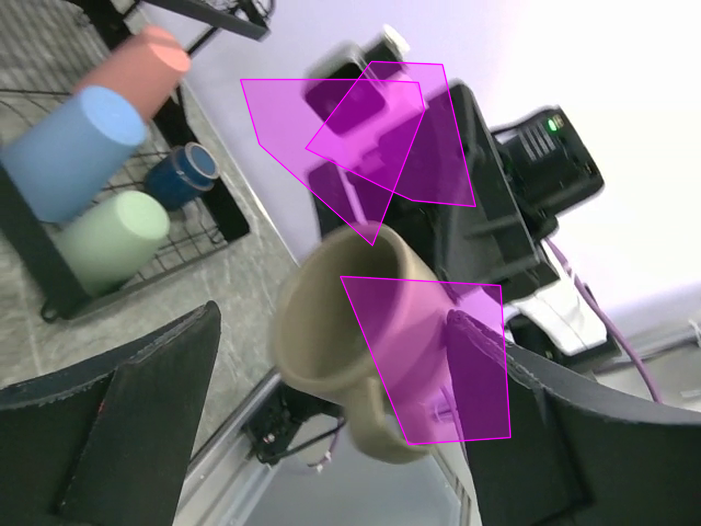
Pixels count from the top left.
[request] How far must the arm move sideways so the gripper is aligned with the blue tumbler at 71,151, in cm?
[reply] 23.7 cm left
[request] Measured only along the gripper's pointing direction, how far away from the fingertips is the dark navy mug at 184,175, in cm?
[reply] Roughly 33.5 cm
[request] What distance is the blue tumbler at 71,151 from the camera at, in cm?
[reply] Roughly 36.8 cm
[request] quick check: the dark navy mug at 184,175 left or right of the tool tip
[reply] Left
